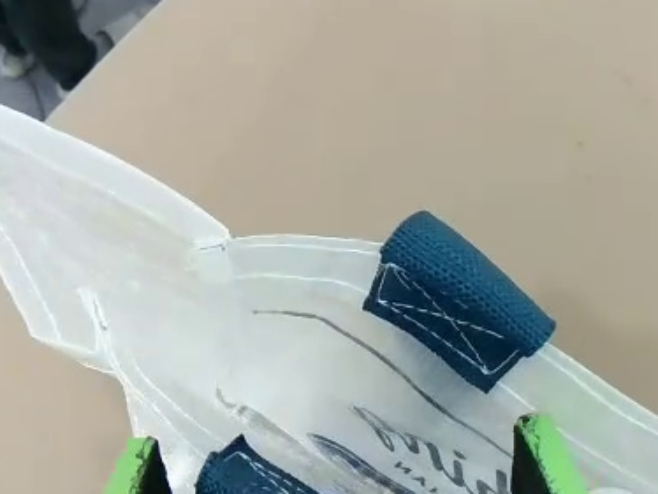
Distance, the surface at <600, 138> to the surface at <539, 69>? Answer in a sentence.
=> distance from the surface at <600, 138> to the surface at <539, 69> is roughly 6.9 cm
Determine whether the surface at <570, 116> is positioned at a distance of less than 57 cm from the camera.
=> yes
Work out how far the surface at <208, 111> is from the camera's viewpoint. Answer in a sentence.
=> The distance from the camera to the surface at <208, 111> comes out to 41.0 cm.
What's the distance to the surface at <299, 199> from the camera position? Tell me briefly.
=> The surface at <299, 199> is at a depth of 39.6 cm.
At what distance from the camera does the surface at <315, 127> appear? Tell me briefly.
=> The depth of the surface at <315, 127> is 41.3 cm.
